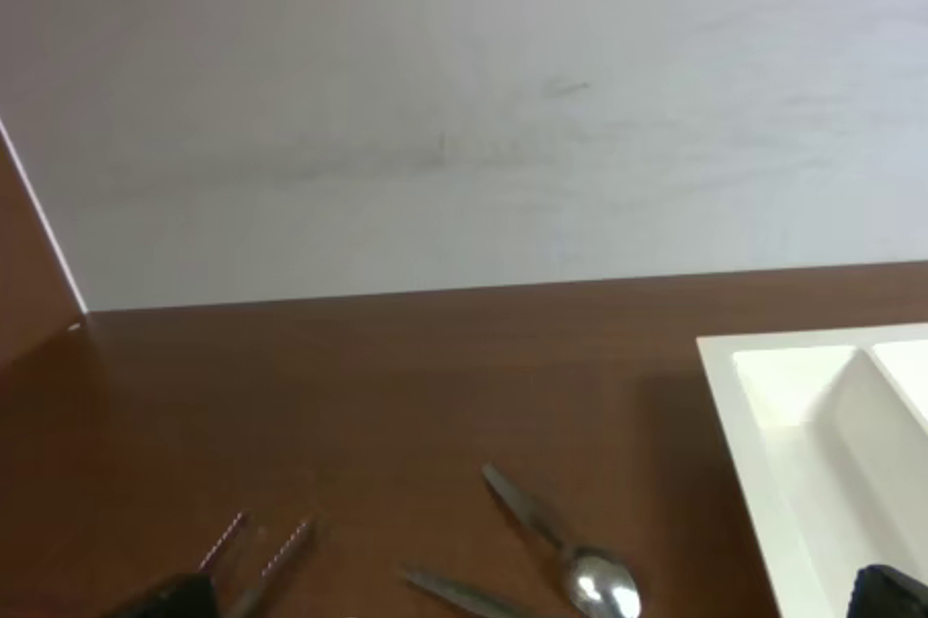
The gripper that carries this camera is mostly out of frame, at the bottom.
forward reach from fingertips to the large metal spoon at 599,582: 6.1 inches.
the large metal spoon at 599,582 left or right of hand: Right.
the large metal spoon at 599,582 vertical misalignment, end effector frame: Down 5.6 inches.
